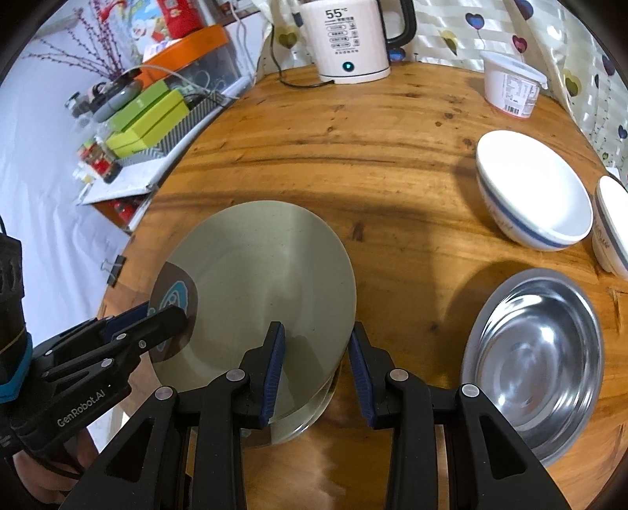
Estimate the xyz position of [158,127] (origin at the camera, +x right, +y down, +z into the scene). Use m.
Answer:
(-0.342, -0.306, 0.387)

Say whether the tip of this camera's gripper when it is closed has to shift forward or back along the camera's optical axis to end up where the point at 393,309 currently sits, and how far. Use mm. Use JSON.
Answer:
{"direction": "forward", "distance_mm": 33}

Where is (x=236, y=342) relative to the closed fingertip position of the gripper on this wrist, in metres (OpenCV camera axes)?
(-0.048, 0.009, 0.006)

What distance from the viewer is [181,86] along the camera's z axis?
40.9 centimetres

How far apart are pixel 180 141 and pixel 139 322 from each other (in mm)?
470

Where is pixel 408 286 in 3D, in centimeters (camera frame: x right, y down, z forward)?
(6.9, 1.5, 16.6)

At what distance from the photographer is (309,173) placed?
244mm

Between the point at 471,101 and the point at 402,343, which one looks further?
the point at 471,101

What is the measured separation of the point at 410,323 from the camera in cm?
15.4

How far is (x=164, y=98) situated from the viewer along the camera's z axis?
0.36 metres

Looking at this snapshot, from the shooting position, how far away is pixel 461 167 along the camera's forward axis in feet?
0.66

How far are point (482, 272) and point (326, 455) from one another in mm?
175

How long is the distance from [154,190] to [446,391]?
542 millimetres

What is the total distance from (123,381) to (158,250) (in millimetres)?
221

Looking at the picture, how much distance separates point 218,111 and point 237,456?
2.139 ft

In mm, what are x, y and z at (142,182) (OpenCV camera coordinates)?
(-355, -175, 386)

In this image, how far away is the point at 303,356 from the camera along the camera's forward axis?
0.12 metres

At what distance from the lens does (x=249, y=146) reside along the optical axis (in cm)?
30.6

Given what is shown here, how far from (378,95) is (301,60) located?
360 millimetres

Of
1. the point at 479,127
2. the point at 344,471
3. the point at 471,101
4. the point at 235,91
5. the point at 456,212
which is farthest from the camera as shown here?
the point at 235,91

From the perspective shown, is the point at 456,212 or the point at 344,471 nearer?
the point at 344,471

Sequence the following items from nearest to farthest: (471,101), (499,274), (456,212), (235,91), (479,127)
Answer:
(499,274)
(456,212)
(479,127)
(471,101)
(235,91)

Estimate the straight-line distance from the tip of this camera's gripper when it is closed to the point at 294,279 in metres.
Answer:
0.03

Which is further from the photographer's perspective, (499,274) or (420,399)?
(499,274)

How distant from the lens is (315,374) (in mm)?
109

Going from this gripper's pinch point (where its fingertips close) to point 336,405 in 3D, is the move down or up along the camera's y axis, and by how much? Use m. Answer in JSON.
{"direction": "down", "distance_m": 0.056}

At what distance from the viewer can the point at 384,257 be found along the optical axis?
0.18 metres
